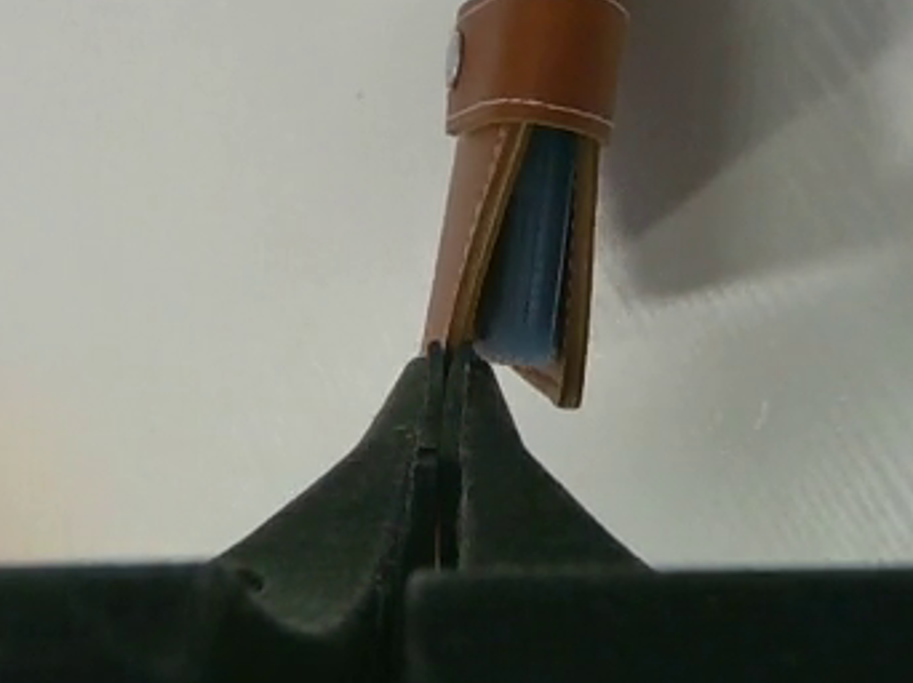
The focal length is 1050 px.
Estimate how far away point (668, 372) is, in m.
0.234
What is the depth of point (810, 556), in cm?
22.3
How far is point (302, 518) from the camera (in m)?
0.090
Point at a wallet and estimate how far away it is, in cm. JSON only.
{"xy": [537, 38], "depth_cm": 15.6}
